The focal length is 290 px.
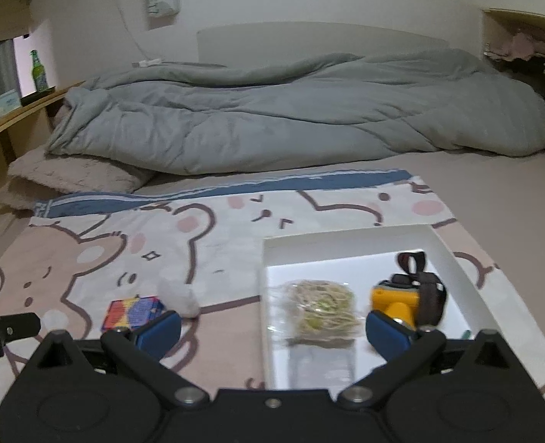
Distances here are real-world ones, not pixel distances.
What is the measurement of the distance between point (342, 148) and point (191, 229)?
443mm

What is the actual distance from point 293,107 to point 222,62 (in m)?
0.547

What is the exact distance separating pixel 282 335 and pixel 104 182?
1.974 ft

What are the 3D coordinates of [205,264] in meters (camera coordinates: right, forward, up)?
(-0.108, 0.450, -0.069)

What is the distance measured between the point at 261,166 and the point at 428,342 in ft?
2.249

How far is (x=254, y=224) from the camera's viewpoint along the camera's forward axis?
0.516m

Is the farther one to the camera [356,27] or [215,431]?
[356,27]

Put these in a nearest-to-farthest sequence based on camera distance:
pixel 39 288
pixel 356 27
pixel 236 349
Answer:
pixel 236 349, pixel 39 288, pixel 356 27

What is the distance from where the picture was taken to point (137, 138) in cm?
66.3

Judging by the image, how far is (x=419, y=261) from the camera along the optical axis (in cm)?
32.8

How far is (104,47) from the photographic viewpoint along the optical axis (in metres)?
0.958

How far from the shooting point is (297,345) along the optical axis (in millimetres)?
309

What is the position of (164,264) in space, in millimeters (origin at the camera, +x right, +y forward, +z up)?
(-183, 460, -70)

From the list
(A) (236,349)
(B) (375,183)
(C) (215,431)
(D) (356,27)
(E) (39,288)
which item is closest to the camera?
(C) (215,431)

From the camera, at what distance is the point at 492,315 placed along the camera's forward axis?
0.849 ft

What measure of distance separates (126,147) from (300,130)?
17.89 inches

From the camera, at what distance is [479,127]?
722 millimetres

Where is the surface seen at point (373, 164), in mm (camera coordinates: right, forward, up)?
(266, 719, 155)

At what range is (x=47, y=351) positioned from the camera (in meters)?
0.060

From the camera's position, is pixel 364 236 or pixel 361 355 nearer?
pixel 361 355

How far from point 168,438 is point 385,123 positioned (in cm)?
83.0

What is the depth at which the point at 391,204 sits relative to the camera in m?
0.544

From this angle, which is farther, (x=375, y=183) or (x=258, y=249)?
(x=375, y=183)
